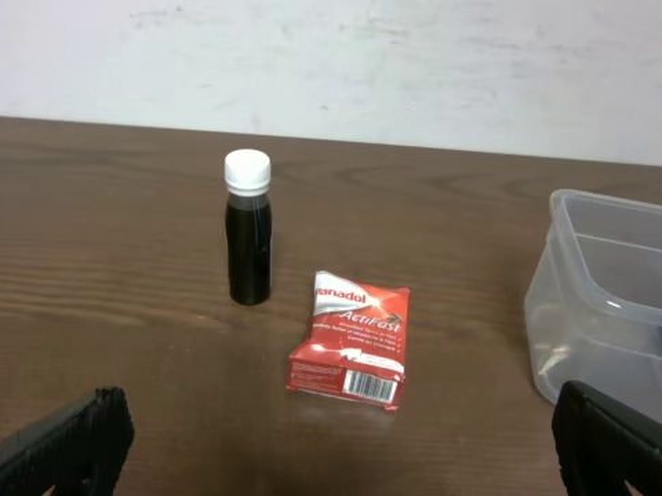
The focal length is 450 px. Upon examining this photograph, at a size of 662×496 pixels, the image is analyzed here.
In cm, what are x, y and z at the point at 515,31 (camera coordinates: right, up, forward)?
(21.1, 24.9, 51.0)

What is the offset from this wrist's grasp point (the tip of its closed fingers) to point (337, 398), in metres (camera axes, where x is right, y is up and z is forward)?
(0.005, -0.061, 0.187)

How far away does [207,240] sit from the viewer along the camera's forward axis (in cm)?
39.4

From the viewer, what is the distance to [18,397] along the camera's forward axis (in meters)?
0.258

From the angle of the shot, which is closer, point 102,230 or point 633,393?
point 633,393

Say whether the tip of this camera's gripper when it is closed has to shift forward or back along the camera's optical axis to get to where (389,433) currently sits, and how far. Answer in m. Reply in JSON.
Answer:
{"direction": "forward", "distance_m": 0.172}

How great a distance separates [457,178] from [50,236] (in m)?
0.430

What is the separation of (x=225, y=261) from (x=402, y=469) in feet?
0.694

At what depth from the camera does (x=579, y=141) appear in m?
0.592

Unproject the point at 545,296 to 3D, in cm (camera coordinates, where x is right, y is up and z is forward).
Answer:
(14.3, -3.3, 29.8)

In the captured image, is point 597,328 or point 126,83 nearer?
point 597,328

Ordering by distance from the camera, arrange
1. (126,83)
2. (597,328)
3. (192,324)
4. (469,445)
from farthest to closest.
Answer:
(126,83), (192,324), (469,445), (597,328)

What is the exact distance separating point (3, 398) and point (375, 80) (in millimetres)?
470

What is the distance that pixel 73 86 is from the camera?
52.2 cm

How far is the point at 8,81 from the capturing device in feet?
1.694

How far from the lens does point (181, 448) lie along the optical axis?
0.805 feet

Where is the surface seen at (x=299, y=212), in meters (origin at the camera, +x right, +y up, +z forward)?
(-0.031, 0.035, 0.443)

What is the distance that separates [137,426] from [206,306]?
10.0 cm

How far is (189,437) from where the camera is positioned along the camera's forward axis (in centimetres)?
25.1

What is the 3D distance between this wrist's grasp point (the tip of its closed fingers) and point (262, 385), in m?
0.200

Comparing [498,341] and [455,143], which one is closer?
[498,341]

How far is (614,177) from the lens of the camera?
1.951 ft

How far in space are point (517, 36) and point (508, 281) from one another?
30.5cm

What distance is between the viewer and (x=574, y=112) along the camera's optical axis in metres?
0.569

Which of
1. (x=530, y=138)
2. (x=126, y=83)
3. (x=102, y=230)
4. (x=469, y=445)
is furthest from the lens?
(x=530, y=138)

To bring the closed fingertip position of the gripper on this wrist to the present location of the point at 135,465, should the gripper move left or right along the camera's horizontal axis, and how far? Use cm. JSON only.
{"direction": "left", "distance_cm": 10.2}

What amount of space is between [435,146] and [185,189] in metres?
0.323
